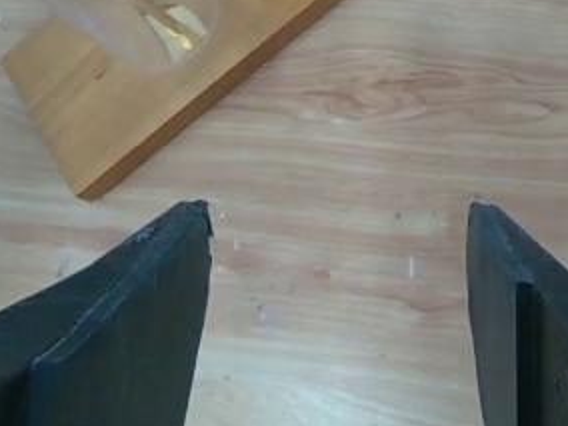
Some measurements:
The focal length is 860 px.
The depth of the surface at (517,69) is 47 cm.
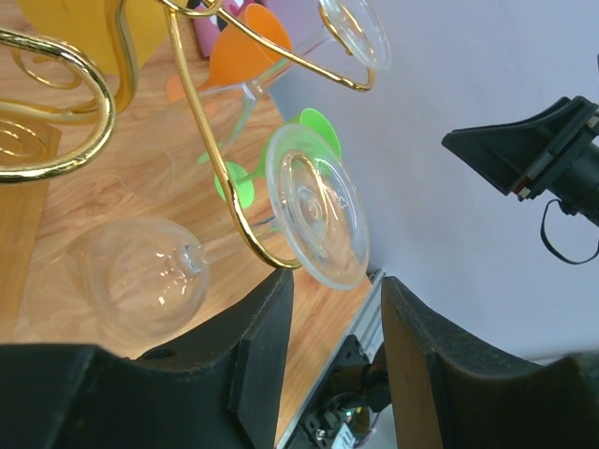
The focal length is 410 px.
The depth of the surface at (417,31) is 65 cm.
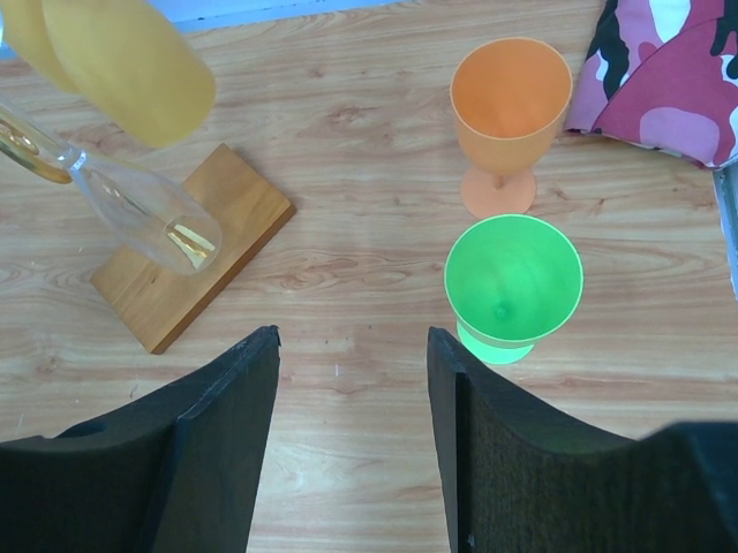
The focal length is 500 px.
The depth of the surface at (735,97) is 42 cm.
